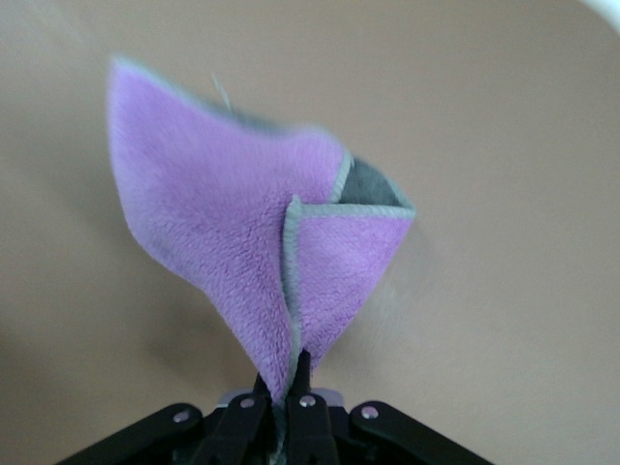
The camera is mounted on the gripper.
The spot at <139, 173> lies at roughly 17.0cm from the camera.
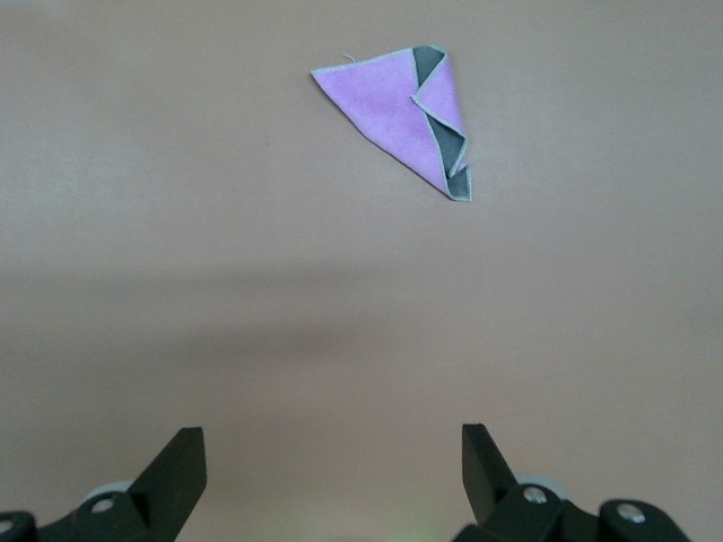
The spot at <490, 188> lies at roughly 60.0cm from the camera.
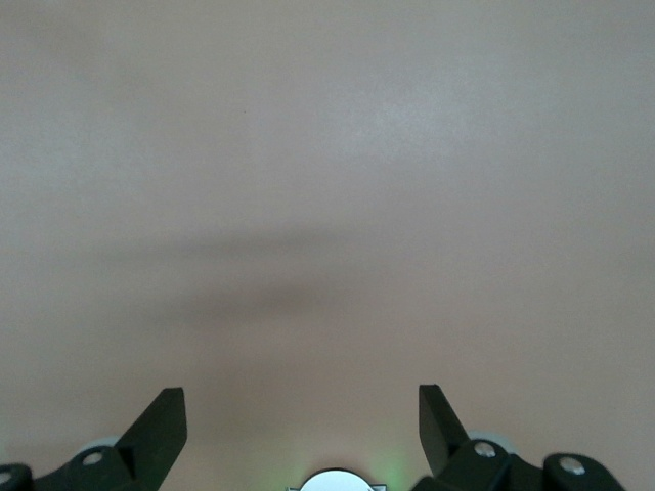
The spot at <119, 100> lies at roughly 61.3cm from the camera.
